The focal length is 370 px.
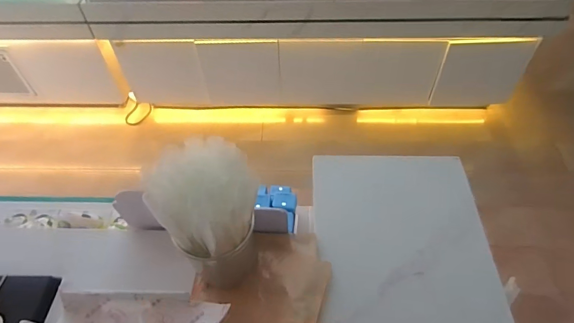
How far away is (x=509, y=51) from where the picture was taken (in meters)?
1.864

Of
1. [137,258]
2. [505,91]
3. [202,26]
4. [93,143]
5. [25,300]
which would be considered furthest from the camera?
[93,143]

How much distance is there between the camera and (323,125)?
216.4 centimetres

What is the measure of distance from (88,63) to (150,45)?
37.6 cm

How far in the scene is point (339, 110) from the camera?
7.002 feet

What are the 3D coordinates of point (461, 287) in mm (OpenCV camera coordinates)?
(278, 201, 595)

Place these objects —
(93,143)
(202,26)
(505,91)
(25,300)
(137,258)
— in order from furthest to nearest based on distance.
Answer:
(93,143) > (505,91) > (202,26) > (137,258) > (25,300)

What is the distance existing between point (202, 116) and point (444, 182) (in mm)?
1708

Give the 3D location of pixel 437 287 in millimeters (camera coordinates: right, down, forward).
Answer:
(247, 206, 612)

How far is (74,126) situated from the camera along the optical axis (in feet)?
7.150

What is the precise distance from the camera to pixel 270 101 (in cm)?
204.2

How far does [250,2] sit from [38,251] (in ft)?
4.291

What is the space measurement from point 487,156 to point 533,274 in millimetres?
666

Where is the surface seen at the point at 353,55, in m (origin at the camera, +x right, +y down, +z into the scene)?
(0.337, -0.538, 1.897)

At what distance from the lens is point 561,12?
164.7 cm

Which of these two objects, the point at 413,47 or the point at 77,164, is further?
the point at 77,164

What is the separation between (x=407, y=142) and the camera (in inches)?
90.06

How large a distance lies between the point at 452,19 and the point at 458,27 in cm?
5.4

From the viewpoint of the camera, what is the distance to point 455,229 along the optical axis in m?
0.636

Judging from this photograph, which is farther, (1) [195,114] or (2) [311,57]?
(1) [195,114]

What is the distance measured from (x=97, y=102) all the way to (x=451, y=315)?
2.108 metres

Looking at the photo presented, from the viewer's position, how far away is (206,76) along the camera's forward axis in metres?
1.931

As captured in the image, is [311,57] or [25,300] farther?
[311,57]
